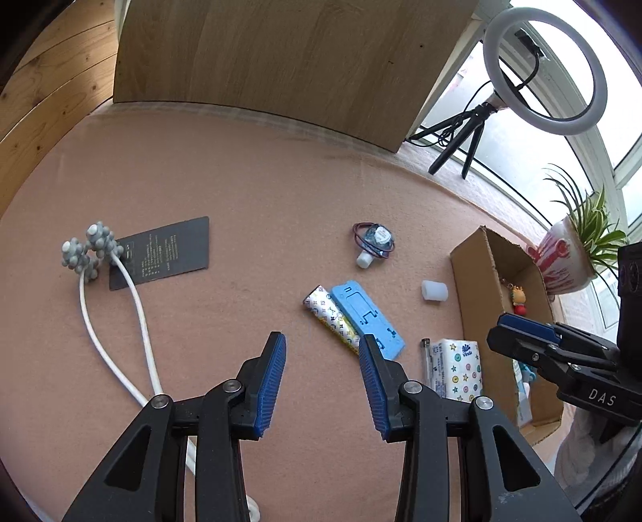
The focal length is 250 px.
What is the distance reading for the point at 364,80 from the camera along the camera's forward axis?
0.963 feet

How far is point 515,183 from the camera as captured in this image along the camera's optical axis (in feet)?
1.895

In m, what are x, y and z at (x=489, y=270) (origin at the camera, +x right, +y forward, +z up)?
(0.181, 0.223, 0.003)

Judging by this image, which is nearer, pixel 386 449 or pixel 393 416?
pixel 393 416

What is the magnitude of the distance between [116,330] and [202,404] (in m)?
0.134

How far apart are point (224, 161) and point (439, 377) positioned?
318 millimetres

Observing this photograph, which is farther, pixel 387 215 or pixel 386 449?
pixel 387 215

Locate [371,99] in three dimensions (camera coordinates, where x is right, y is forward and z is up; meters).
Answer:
(0.079, 0.319, 0.278)

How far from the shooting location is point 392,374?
3.48 inches

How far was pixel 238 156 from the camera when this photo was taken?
258mm

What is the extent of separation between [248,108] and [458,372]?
451mm

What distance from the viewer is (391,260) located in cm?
25.7

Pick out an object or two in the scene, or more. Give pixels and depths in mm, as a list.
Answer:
- patterned tube [331, 319]: 190 mm
- blue stand [367, 317]: 200 mm
- cardboard box [468, 281]: 255 mm
- white cap [434, 290]: 244 mm
- dark card [165, 253]: 175 mm
- tissue pack [456, 370]: 185 mm

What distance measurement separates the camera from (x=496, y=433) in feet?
0.169

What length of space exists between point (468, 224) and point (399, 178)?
149 millimetres

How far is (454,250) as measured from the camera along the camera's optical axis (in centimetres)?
29.1

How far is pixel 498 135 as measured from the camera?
45.6 cm

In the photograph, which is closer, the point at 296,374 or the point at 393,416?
the point at 393,416
